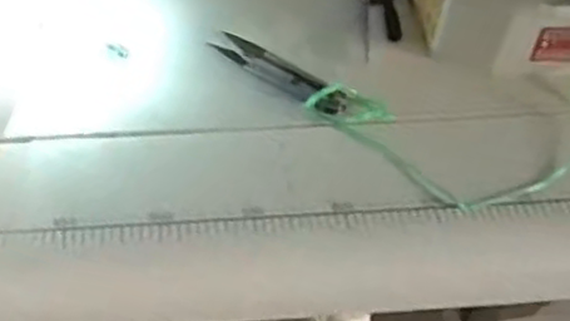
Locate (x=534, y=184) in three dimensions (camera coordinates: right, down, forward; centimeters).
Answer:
(13.7, 1.3, 46.2)

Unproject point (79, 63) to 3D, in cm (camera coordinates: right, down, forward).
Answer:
(-12.7, -6.0, 49.6)

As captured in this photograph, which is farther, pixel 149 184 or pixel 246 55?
pixel 246 55

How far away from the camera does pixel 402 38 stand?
53.8cm

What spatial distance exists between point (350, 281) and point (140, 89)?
175 mm

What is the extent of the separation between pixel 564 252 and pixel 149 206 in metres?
0.223

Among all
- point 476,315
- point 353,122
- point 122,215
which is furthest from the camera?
point 476,315

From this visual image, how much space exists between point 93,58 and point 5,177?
10.6 cm

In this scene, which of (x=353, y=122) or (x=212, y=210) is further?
(x=353, y=122)

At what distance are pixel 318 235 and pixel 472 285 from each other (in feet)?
0.281

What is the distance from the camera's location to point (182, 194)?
434 millimetres

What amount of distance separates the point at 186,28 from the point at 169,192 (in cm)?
13.7

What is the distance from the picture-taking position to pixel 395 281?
0.433 meters

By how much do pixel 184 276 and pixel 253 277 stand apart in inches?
1.41

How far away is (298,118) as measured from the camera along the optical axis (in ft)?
1.569

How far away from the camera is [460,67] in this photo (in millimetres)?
525

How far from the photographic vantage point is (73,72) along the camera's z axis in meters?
0.492

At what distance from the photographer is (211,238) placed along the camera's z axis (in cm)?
42.2

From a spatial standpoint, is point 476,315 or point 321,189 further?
point 476,315

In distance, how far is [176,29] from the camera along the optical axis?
525mm

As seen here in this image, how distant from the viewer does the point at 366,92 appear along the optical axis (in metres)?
0.496

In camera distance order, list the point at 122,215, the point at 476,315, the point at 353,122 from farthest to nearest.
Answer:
the point at 476,315 > the point at 353,122 > the point at 122,215

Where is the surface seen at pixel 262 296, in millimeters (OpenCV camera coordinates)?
(-12, 71, 424)
